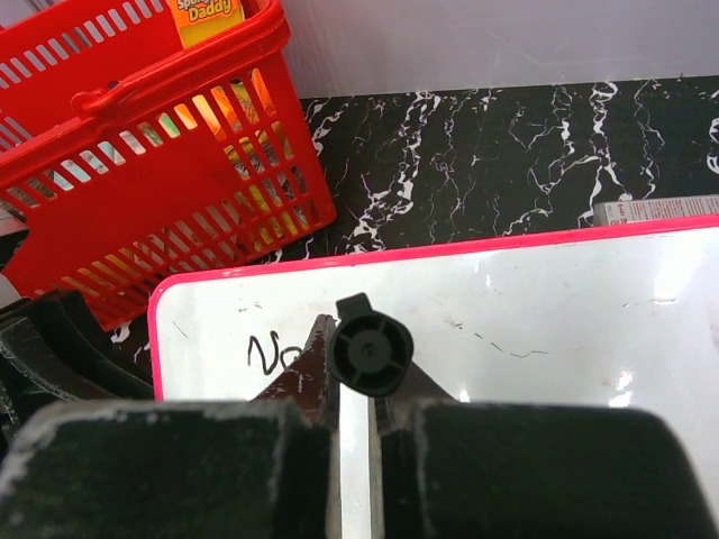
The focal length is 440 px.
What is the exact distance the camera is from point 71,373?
0.787 feet

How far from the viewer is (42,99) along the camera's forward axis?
538 millimetres

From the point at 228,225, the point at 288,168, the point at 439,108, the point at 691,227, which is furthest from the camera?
the point at 439,108

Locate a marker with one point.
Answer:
[369, 352]

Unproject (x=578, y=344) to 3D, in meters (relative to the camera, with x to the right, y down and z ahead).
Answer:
(0.098, 0.032, 0.200)

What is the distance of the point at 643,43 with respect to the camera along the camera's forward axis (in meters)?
0.466

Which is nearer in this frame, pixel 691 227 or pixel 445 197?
pixel 691 227

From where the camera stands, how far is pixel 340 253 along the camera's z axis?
0.479 meters

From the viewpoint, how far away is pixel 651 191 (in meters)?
0.414

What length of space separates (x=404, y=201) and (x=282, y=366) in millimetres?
300

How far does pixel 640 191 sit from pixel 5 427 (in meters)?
0.516

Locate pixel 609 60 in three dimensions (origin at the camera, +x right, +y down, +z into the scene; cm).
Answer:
(27.6, -24.1, 49.0)

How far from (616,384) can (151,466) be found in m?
0.208

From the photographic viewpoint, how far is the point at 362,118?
1.972 ft

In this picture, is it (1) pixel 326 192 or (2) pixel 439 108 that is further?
(2) pixel 439 108

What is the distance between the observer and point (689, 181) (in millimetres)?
408

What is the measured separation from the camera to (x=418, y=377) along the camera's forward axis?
93 millimetres

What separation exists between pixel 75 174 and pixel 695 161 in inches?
21.98
